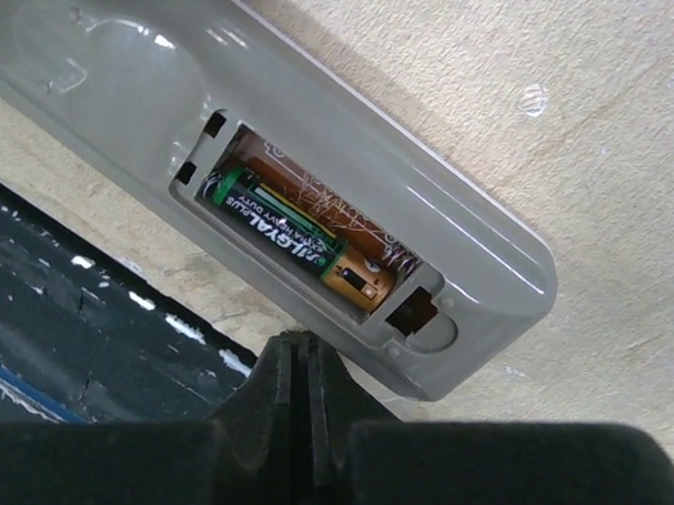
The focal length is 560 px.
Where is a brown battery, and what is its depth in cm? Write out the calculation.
Location: (312, 196)
Opposite edges: (238, 139), (409, 270)
Span in the image = √((409 - 238)² + (270 - 139)²) = 215 px
Physical span ≈ 4.4 cm
Depth = focal length · physical span / span in the image = 560 · 4.4 / 215 = 11.5 cm
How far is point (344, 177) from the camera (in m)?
0.108
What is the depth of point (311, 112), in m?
0.106
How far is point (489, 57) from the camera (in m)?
0.111
